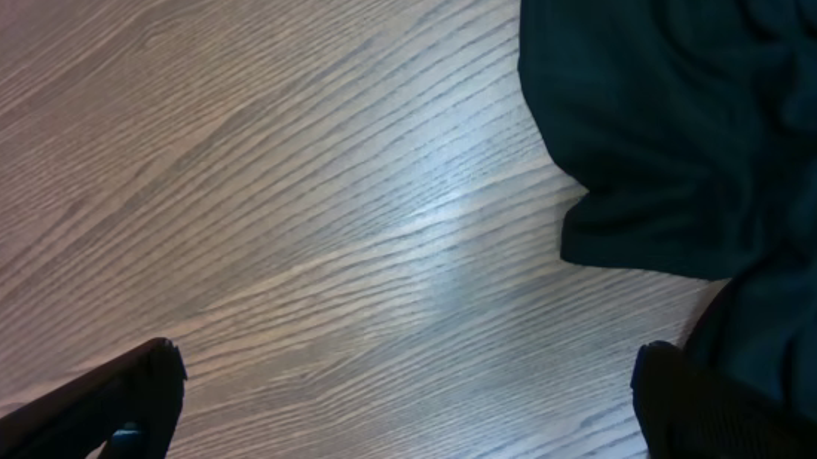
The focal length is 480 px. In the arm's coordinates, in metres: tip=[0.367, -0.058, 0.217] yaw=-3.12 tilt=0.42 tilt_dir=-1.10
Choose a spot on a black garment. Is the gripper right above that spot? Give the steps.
Black garment: pixel (703, 43)
Spot straight below the gripper: (473, 225)
Gap right in the picture ≈ 0.128 m
Gap up in the picture ≈ 0.109 m
Picture right, in the arm's axes = (cos(yaw), sin(yaw)) = (cos(-3.12), sin(-3.12)) = (-1.000, -0.022)
Picture up, in the arm's axes = (-sin(yaw), cos(yaw)) = (0.022, -1.000)
Move = gap right × picture right + gap up × picture up = 0.128 × (-1.000, -0.022) + 0.109 × (0.022, -1.000) = (-0.126, -0.112) m
Target = tip + move = (0.367, -0.058) + (-0.126, -0.112) = (0.241, -0.170) m
Distance to move = √((-0.126)² + (-0.112)²) = 0.169 m
Lined up (within 0.02 m)? 0.169 ≥ 0.02, so no
